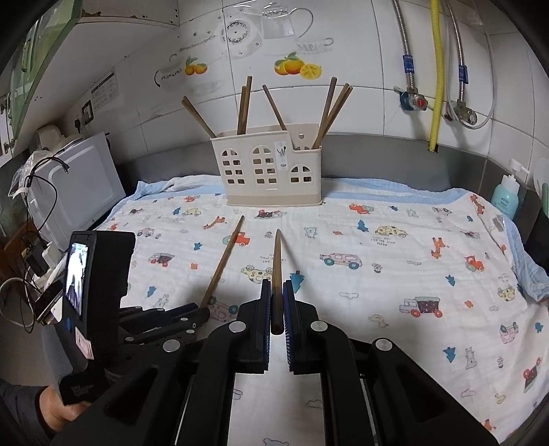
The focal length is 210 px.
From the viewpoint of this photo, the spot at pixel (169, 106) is 17.5 in away.
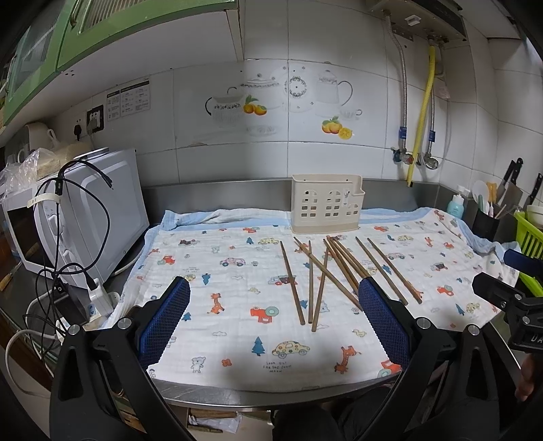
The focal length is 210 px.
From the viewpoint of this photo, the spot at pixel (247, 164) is 23.1 in away.
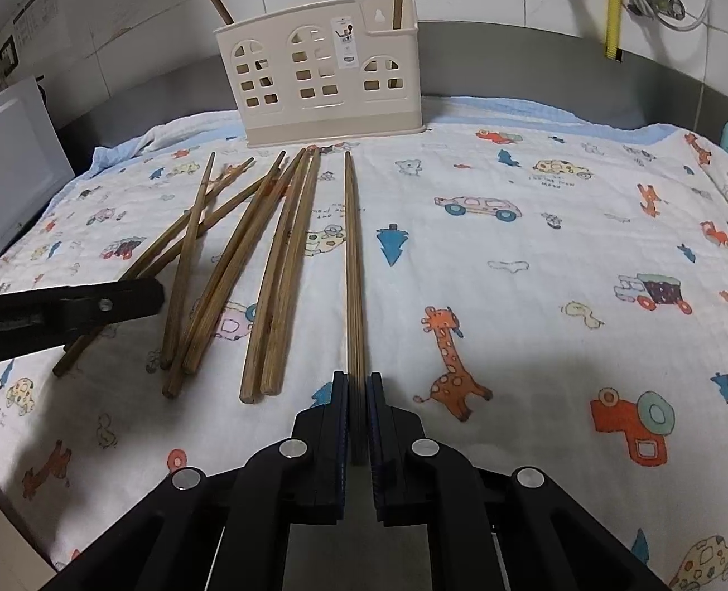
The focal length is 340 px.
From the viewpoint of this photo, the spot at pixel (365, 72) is 10.4 in away.
